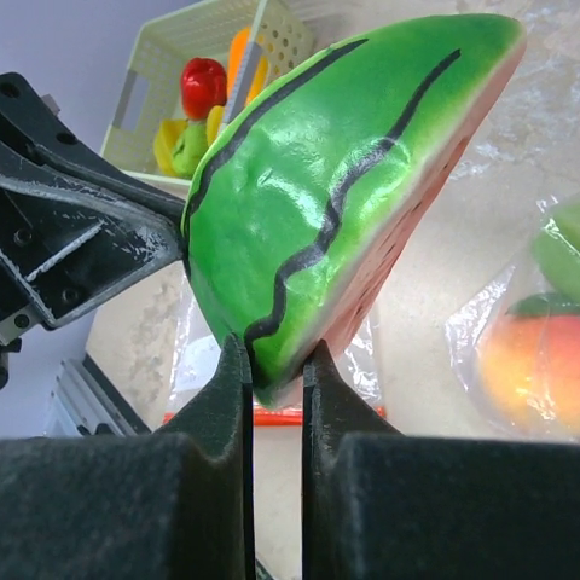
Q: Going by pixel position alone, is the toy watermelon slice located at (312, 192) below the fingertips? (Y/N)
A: N
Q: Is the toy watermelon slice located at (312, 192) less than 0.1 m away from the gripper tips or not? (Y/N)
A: Y
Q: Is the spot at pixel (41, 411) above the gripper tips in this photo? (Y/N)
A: N
